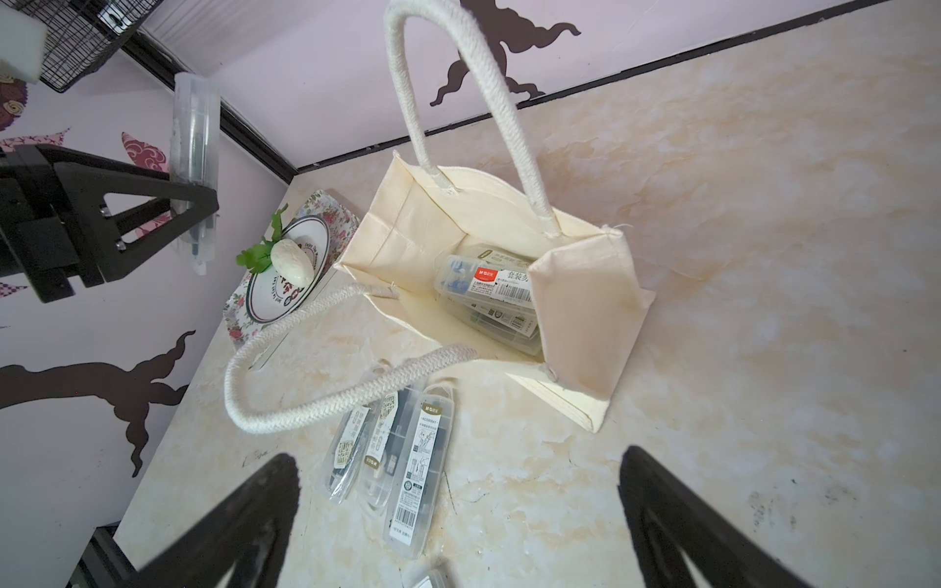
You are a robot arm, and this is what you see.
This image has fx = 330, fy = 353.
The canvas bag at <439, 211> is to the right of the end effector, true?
Nope.
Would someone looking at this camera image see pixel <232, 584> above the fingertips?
Nope.
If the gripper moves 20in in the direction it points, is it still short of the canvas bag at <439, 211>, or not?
Nope.
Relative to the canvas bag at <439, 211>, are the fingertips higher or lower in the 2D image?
Lower.
